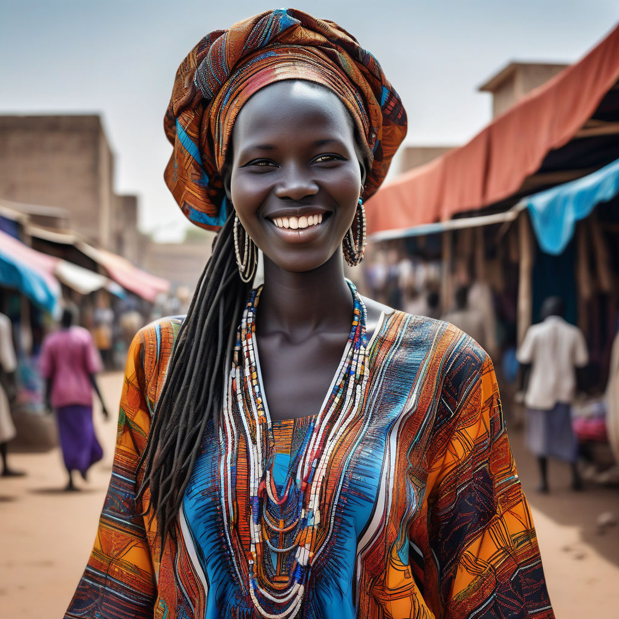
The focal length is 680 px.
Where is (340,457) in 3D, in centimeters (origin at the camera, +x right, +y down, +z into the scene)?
(6, 30, 138)

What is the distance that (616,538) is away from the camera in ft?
17.1

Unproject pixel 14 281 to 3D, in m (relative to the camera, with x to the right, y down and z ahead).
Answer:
(-3.52, -0.33, 8.09)

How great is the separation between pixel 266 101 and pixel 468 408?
779 millimetres

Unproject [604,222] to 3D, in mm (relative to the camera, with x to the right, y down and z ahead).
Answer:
(3274, -964, 7512)

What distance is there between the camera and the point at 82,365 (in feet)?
22.9

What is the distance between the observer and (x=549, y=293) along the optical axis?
29.7 ft

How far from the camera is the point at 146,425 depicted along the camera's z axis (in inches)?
60.6

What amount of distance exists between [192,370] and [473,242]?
8.66 metres

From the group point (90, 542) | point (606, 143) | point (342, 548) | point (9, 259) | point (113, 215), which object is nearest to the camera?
point (342, 548)

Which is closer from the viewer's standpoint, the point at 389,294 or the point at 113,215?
the point at 389,294

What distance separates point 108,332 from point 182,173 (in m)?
16.2

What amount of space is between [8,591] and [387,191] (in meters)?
7.73

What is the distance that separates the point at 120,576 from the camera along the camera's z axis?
1487mm

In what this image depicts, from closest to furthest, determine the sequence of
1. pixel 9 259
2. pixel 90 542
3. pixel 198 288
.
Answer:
pixel 198 288
pixel 90 542
pixel 9 259

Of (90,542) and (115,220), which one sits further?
(115,220)

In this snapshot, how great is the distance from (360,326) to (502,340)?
8705 mm

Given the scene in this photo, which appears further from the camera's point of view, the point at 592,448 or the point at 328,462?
the point at 592,448

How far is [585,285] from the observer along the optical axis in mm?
7117

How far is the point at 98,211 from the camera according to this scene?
2209 cm

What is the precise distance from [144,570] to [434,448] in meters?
0.70

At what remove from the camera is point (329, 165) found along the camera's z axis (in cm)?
141

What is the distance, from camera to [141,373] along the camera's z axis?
1.55 metres
